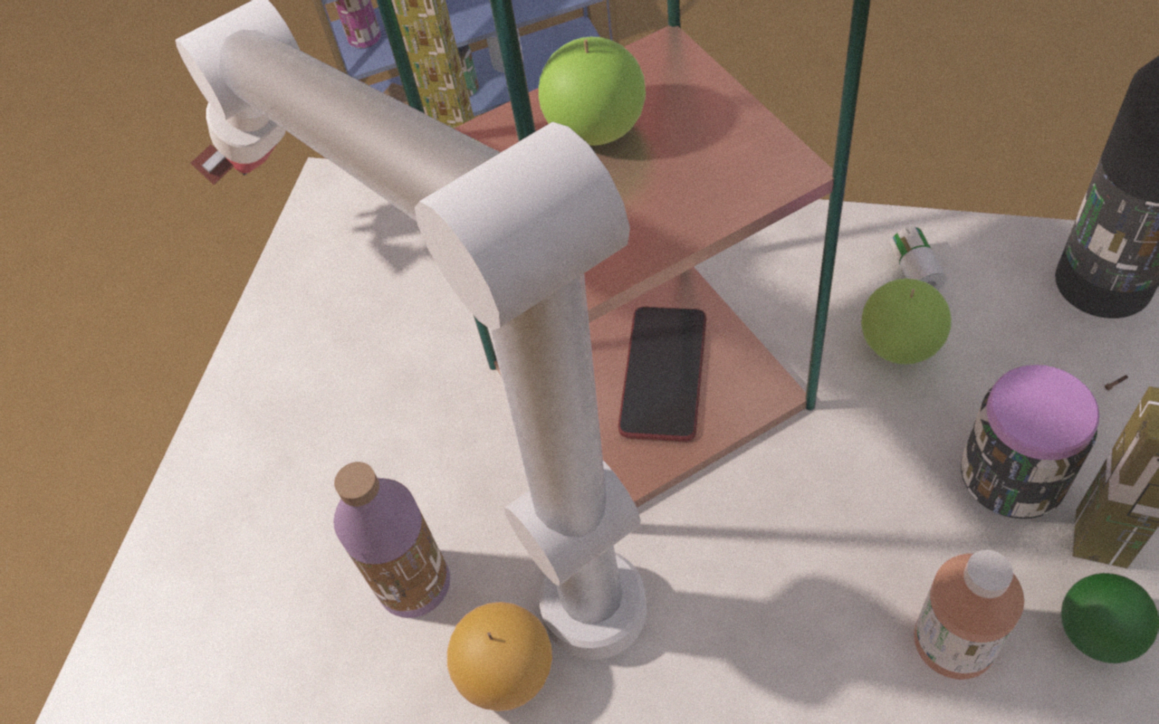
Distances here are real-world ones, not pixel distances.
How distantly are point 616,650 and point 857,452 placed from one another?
28.0 centimetres

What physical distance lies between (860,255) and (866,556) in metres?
0.325

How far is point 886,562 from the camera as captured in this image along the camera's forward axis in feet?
2.940

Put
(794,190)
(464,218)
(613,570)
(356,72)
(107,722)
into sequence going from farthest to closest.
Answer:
(356,72) → (107,722) → (613,570) → (794,190) → (464,218)

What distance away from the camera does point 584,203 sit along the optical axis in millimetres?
459

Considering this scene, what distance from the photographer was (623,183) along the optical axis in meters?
0.763

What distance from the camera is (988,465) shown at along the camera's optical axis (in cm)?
86.8

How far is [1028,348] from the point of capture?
3.278 ft

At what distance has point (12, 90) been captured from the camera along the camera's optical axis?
2.441 metres

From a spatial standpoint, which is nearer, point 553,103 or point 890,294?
point 553,103

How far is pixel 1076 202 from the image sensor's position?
1936mm

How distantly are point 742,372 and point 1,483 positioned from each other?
1.417 metres

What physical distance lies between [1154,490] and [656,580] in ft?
1.256

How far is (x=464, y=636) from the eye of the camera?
82.3cm

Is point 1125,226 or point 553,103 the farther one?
point 1125,226

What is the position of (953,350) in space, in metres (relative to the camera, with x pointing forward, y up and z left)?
(1.007, 0.011, -0.347)

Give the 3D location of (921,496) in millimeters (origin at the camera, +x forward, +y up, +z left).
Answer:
(926, -115, -292)
